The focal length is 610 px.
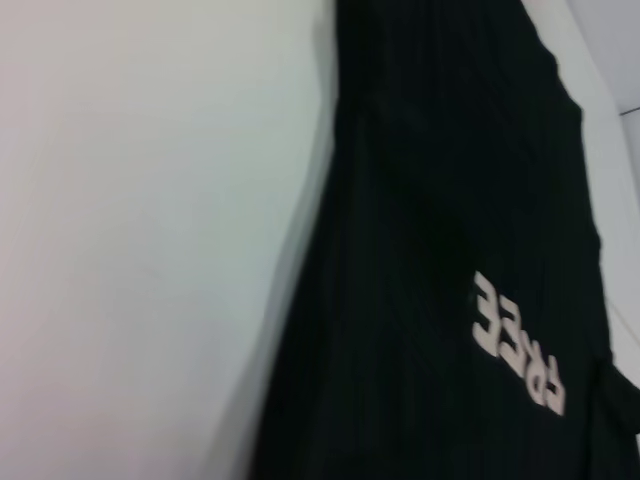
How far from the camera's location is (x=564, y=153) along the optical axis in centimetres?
69.0

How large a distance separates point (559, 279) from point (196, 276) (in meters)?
0.43

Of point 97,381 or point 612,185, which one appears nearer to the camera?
point 97,381

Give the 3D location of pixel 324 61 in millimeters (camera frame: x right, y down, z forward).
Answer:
(6, -95, 318)

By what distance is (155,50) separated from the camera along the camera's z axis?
218 mm

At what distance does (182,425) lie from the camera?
185mm

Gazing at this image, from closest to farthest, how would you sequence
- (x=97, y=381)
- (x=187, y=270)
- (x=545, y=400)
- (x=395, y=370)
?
(x=97, y=381), (x=187, y=270), (x=395, y=370), (x=545, y=400)

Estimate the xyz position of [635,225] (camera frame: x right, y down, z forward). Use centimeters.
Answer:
(52.2, -3.0, 99.7)

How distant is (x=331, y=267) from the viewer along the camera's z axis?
10.24 inches

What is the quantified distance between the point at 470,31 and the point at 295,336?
387mm

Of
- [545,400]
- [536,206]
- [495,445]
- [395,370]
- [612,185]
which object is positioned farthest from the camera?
[612,185]

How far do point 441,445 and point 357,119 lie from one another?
0.17 meters

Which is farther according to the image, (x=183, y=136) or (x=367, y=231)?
(x=367, y=231)

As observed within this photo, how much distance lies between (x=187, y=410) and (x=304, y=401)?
0.173 feet

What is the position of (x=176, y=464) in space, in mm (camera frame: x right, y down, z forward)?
(-40, 65, 180)

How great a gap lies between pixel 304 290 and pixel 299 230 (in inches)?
1.08

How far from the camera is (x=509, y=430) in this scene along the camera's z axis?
0.38 m

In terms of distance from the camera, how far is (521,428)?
394mm

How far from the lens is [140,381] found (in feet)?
0.58

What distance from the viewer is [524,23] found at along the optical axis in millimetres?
687

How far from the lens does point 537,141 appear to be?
0.61 metres

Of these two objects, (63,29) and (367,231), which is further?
(367,231)
